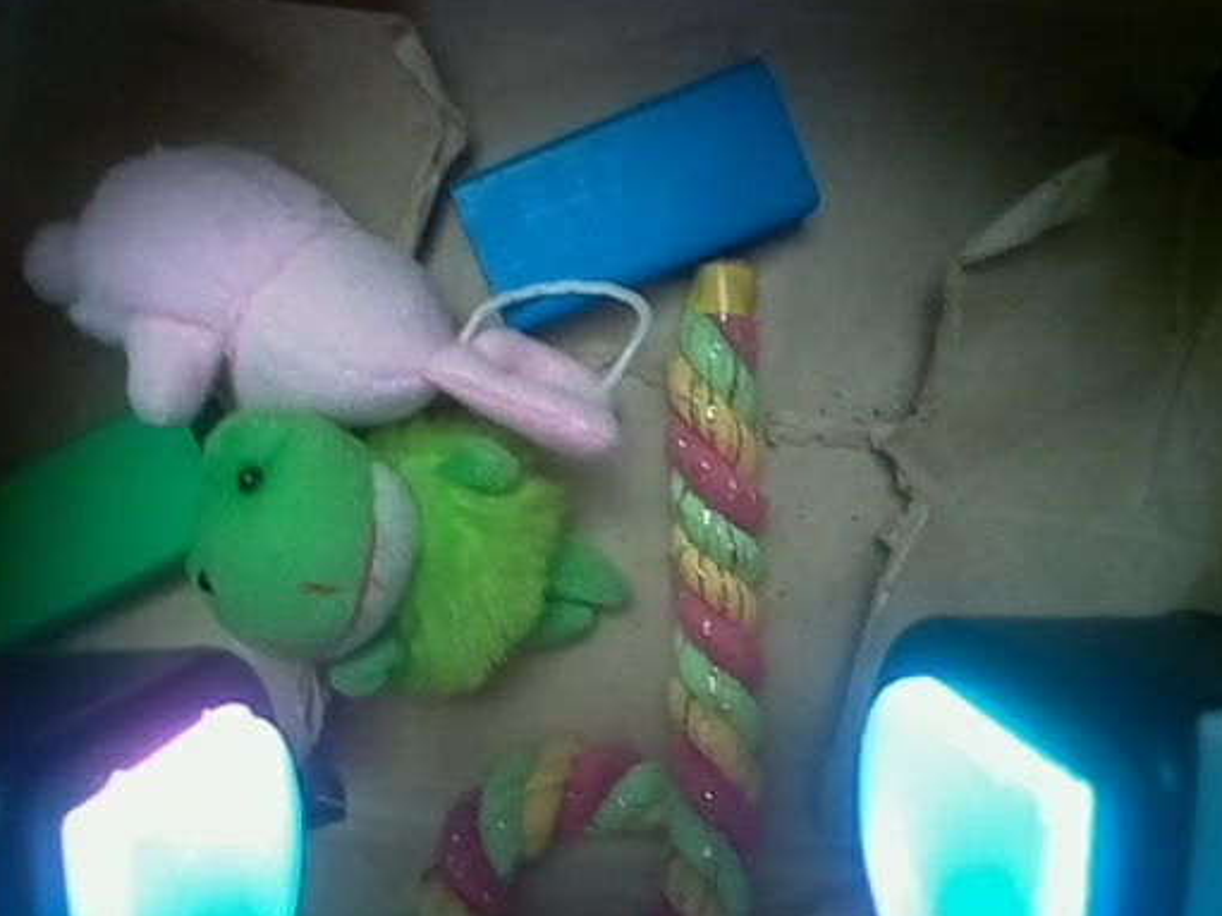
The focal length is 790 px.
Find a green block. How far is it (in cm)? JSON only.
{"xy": [58, 544], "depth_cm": 15.7}
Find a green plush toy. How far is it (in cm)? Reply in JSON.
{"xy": [383, 553], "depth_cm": 12.6}
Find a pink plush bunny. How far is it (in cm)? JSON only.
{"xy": [285, 312], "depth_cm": 12.8}
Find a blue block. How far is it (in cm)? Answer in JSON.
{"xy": [632, 194], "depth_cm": 15.5}
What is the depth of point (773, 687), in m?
0.172
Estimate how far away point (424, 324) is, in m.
0.134
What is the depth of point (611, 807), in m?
0.163
